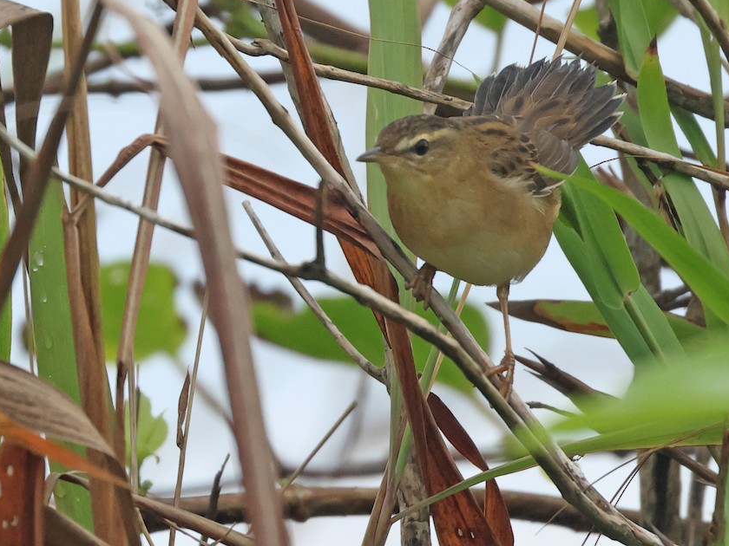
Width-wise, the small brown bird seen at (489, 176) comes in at 5.9 centimeters.
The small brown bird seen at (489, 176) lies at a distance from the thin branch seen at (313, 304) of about 12.0 centimeters.
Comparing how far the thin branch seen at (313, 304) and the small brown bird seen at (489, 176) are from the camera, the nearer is the thin branch.
